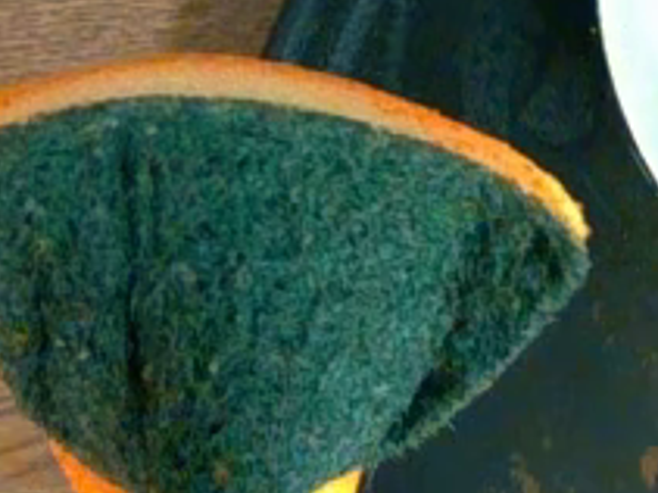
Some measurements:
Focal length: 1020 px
Let me know the depth of pixel x=478, y=276. Tell me briefly. -> Close to 8.3cm.
What's the camera's distance to the green-and-orange sponge seen at x=244, y=326? Answer in a sentence. -> It's roughly 7.6cm from the lens.
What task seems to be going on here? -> A sponge seems to be getting held or moved close to the camera, possibly for cleaning.
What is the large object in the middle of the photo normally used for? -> It is normally used for scrubbing dishes or surfaces.
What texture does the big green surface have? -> Rough and fibrous
